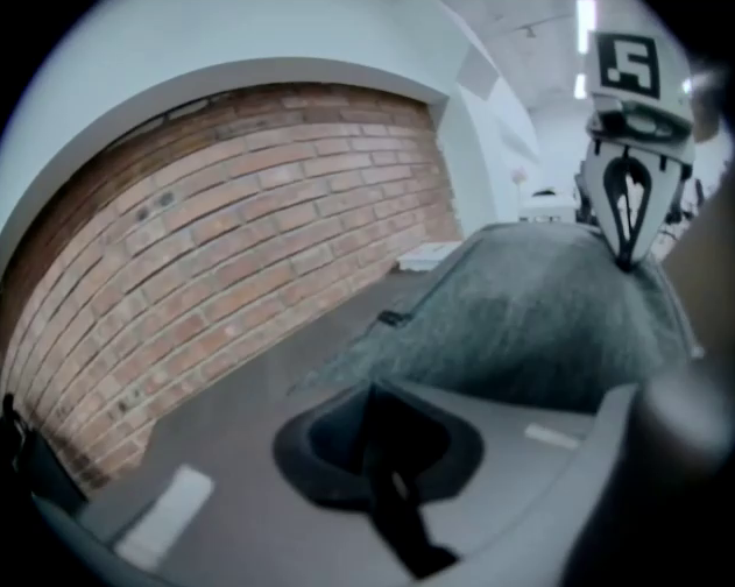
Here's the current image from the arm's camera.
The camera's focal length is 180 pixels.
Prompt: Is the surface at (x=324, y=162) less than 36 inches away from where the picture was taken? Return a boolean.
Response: True

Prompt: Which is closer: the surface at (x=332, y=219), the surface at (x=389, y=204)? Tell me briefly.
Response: The surface at (x=332, y=219) sits closer.

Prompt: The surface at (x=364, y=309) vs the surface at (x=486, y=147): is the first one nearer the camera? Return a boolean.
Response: True

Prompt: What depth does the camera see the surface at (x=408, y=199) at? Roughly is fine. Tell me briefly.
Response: About 24 inches.

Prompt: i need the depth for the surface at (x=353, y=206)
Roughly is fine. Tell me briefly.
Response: Around 19 inches.

